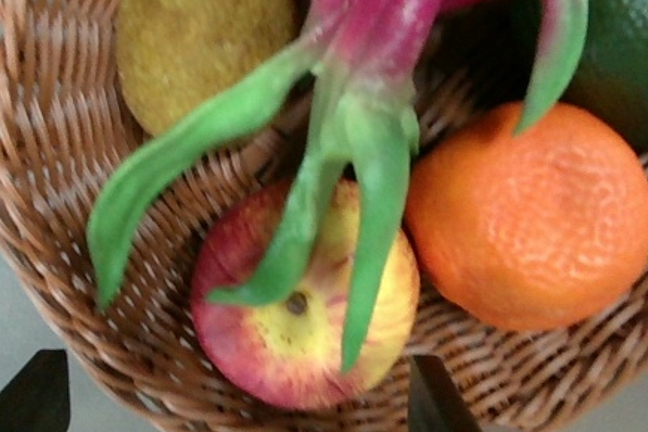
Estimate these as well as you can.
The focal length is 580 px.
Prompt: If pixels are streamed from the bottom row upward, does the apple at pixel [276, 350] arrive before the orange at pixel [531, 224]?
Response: yes

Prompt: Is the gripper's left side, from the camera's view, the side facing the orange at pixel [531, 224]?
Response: no

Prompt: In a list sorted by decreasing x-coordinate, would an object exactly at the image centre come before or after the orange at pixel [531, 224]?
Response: after

